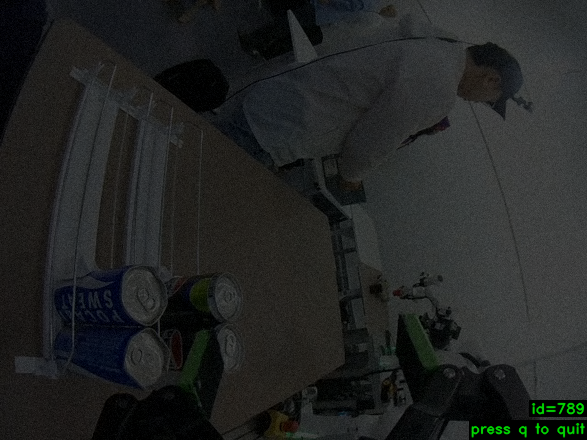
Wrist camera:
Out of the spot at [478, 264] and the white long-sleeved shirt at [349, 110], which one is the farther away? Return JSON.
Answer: {"value": "spot at [478, 264]"}
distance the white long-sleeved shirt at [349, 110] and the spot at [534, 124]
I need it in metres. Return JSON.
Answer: {"value_m": 3.98}
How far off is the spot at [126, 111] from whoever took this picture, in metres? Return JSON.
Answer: {"value_m": 0.44}
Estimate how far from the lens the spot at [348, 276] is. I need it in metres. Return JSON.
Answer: {"value_m": 3.47}
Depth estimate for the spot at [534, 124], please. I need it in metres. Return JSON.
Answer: {"value_m": 3.39}
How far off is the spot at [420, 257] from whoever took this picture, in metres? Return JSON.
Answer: {"value_m": 3.91}
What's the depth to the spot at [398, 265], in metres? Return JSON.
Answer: {"value_m": 4.01}
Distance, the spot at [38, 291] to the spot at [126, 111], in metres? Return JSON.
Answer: {"value_m": 0.29}
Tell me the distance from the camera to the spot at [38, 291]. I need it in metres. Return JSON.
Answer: {"value_m": 0.27}
